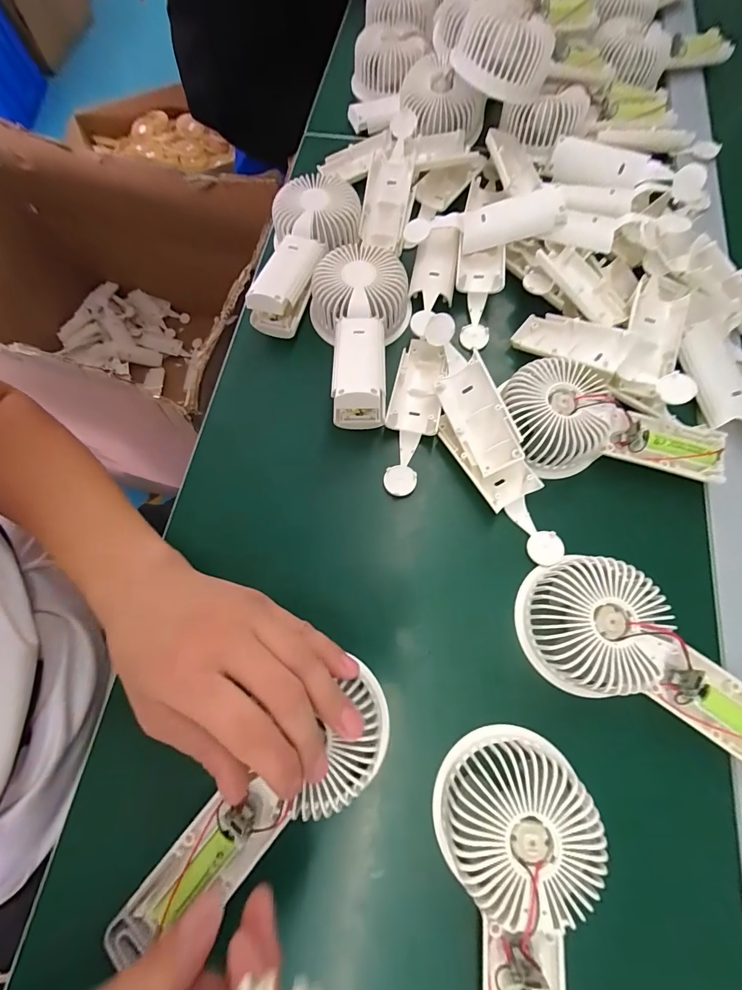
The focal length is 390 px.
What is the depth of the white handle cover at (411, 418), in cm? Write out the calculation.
Opposite edges: (429, 342), (395, 496)
Physical size ≈ 12.5 cm
Size in the image = √((429 − 395)² + (496 − 342)²) = 158 px
Distance from the camera = focal length × physical size / size in the image = 390 × 12.5 / 158 = 30.9 cm
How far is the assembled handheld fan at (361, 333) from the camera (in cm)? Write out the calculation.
Opposite edges: (360, 242), (360, 429)
Physical size ≈ 15.3 cm
Size in the image = 429 − 242 = 187 px
Distance from the camera = focal length × physical size / size in the image = 390 × 15.3 / 187 = 31.9 cm
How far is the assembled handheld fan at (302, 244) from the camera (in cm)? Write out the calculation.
Opposite edges: (328, 175), (280, 338)
Physical size ≈ 15.0 cm
Size in the image = √((328 − 280)² + (338 − 175)²) = 170 px
Distance from the camera = focal length × physical size / size in the image = 390 × 15.0 / 170 = 34.4 cm
